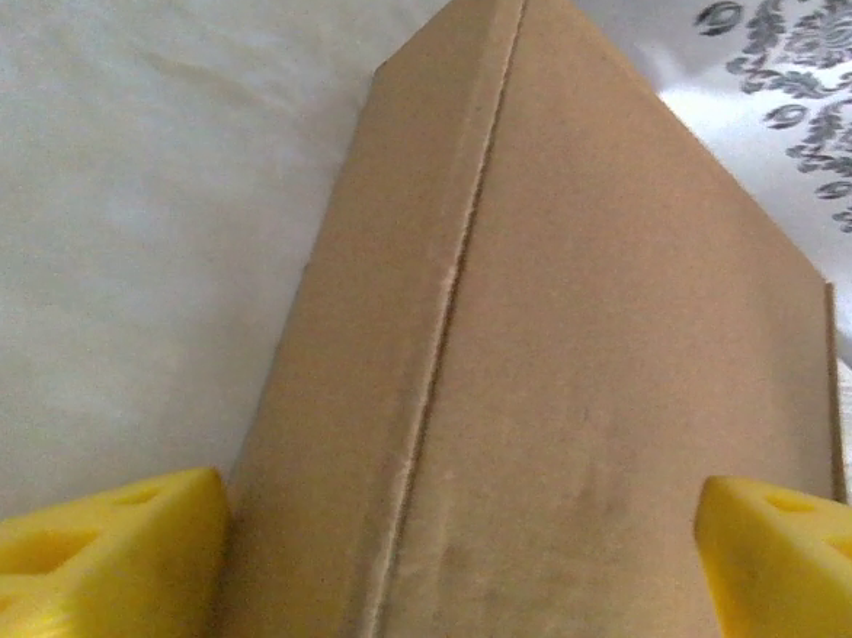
How far back from the lens is the box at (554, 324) (mm)?
100
wrist cam says up or down from the tool axis for the box?
up
My fingers vs the box: how far apart, left to right (mm)? Positive means right.
16
